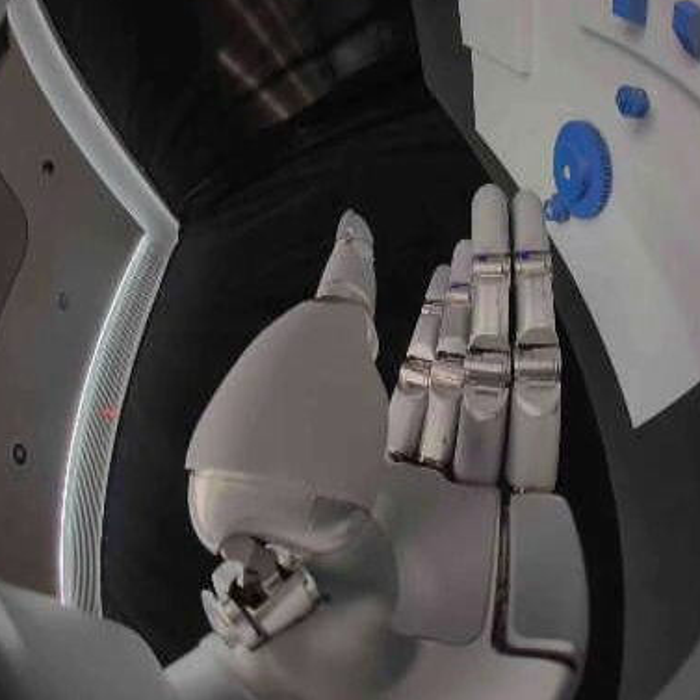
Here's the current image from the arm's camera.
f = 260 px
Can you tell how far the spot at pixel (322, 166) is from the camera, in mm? Approximately 1069 millimeters
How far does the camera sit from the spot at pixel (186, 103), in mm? Approximately 948 millimeters
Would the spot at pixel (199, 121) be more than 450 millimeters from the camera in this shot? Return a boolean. True
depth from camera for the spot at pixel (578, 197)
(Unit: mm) Approximately 113 millimeters
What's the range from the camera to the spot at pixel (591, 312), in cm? Approximately 14.6 centimeters
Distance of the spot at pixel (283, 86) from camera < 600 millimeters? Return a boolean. False
